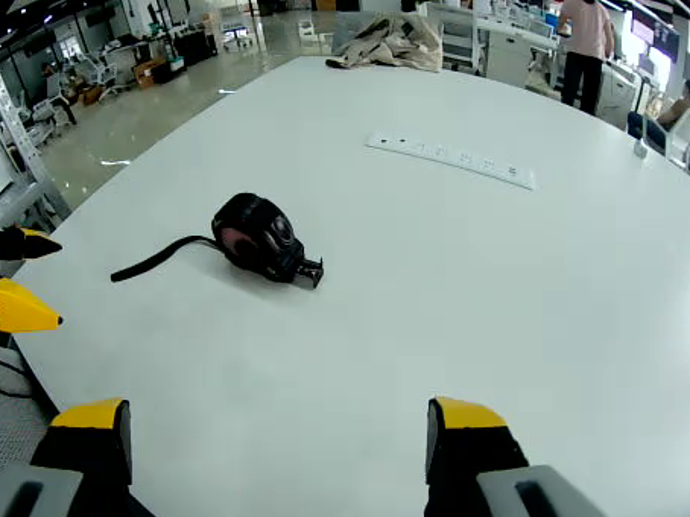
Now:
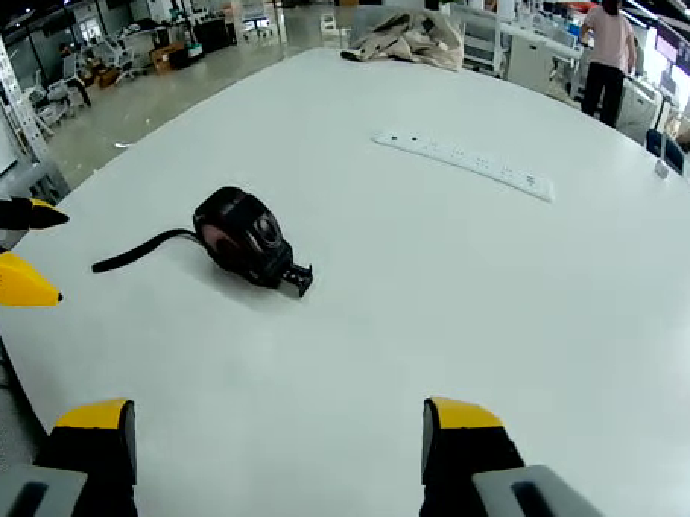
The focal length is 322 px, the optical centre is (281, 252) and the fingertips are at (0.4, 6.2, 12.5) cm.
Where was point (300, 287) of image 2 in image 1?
[313, 279]
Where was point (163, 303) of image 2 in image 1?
[181, 305]
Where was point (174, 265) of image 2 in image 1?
[192, 268]
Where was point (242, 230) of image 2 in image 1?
[261, 231]
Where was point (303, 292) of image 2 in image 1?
[316, 284]
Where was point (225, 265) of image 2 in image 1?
[243, 265]
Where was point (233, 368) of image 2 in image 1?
[242, 368]
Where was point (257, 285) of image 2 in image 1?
[274, 280]
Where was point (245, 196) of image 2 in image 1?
[261, 201]
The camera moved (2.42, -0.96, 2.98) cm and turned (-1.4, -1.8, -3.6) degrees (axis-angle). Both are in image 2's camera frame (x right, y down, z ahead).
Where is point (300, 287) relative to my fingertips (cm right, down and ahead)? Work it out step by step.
Same point in image 1: (313, 279)
Lens distortion: small
Corrected for the turn = (313, 279) rotated by (1.4, 1.8, 3.6) degrees = (322, 273)
Shift in x = 322 - 300 = 22 px
Pixels from centre = 322 - 281 = 41 px
Depth = (focal length * move right - pixels from centre * move ahead) / shift = (322 * 2.42 - 41 * 2.98) / 22 = (779.24 - 122.18) / 22 = 657.06 / 22 = 29.9 cm
Right of the camera = (x - centre x) * depth / focal length = (300 - 281) * 29.9 / 322 = 1.8 cm
Down from the camera = (y - centre y) * depth / focal length = (287 - 252) * 29.9 / 322 = 3.2 cm
Offset = (right, down, depth) - fingertips = (1.8, 3.2, 29.9) - (0.4, 6.2, 12.5) = (1.4, -3.0, 17.4) cm
Is that point where the fingertips would close? no
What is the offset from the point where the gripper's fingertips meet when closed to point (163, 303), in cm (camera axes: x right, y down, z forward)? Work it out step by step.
Same point in image 1: (181, 305)
Lens distortion: too large to triangulate
Depth by eye: about 31.6 cm
Right of the camera: about -12.3 cm
Down from the camera: about 5.3 cm
Offset = (right, down, depth) - fingertips = (-12.3, 5.3, 31.6) - (0.4, 6.2, 12.5) = (-12.7, -0.9, 19.1) cm
Is that point where the fingertips would close? no
